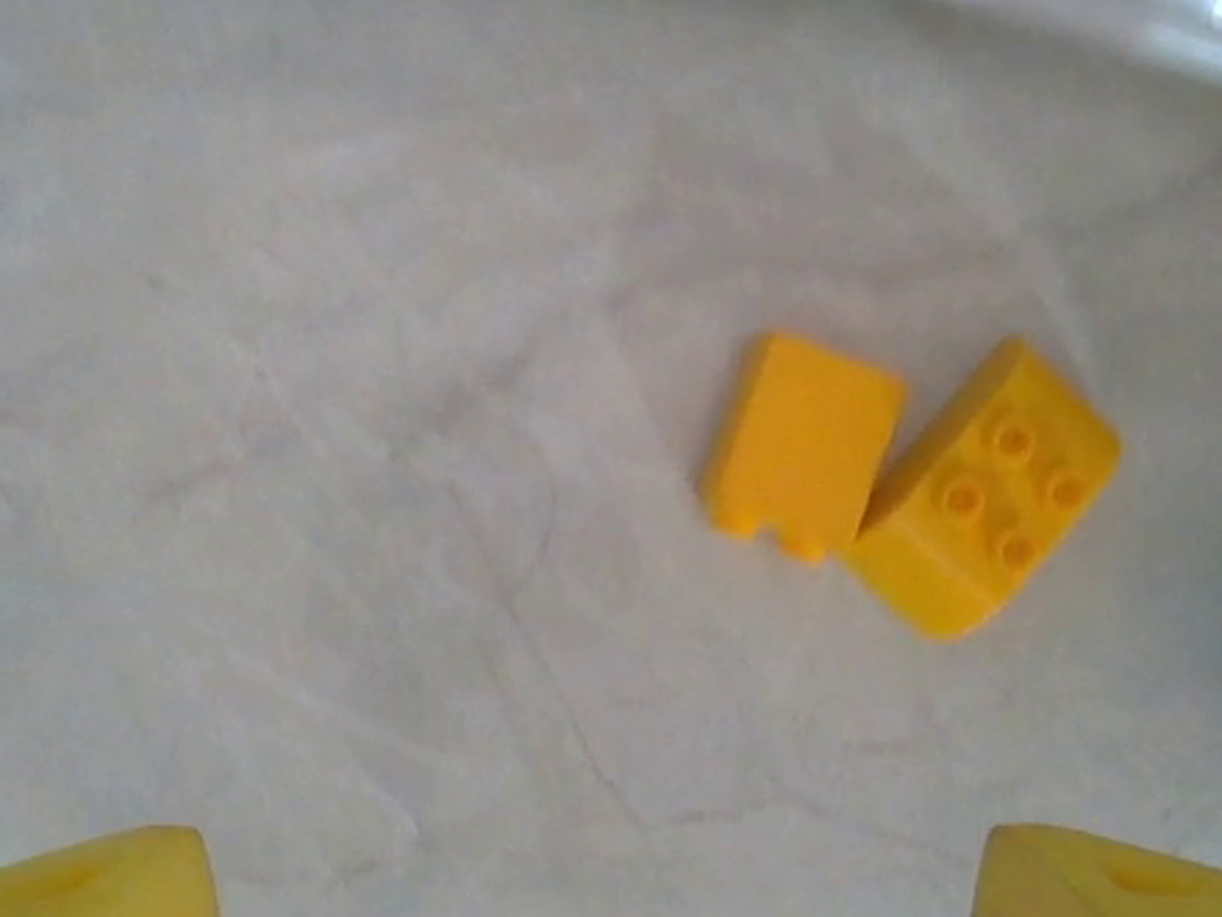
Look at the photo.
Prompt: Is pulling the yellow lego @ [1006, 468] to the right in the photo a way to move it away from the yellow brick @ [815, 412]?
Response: yes

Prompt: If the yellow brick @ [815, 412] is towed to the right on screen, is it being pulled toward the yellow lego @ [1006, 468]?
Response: yes

